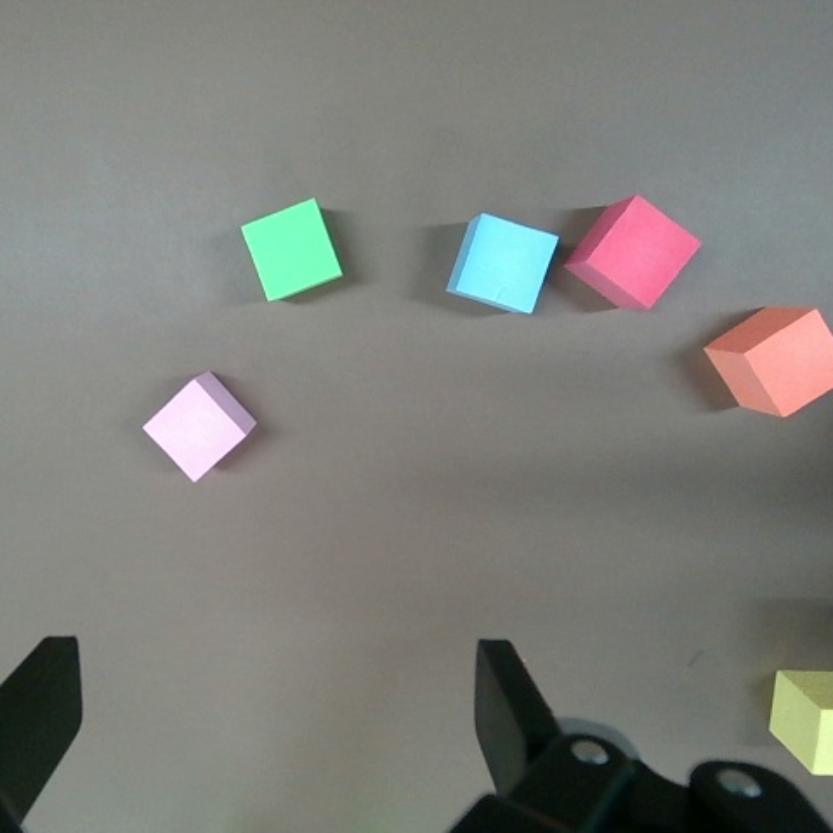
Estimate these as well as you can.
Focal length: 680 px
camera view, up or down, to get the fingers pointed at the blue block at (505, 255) Up.
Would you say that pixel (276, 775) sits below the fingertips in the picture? Yes.
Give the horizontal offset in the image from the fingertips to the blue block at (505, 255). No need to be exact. Right by 15 cm.
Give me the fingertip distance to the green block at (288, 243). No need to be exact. 40 cm.
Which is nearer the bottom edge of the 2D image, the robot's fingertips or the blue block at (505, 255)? The robot's fingertips.
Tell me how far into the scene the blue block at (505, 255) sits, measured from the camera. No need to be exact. 50 cm.
